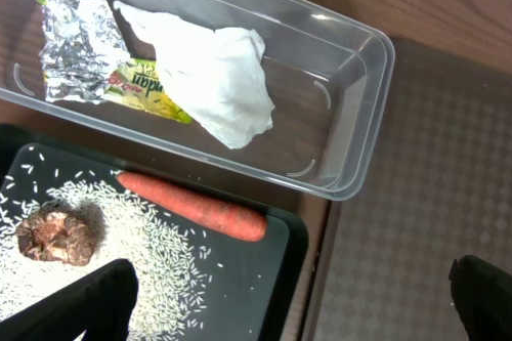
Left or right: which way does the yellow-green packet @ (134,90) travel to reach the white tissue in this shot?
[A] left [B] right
B

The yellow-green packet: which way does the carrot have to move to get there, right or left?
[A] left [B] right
A

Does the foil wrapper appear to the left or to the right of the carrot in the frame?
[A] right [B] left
B

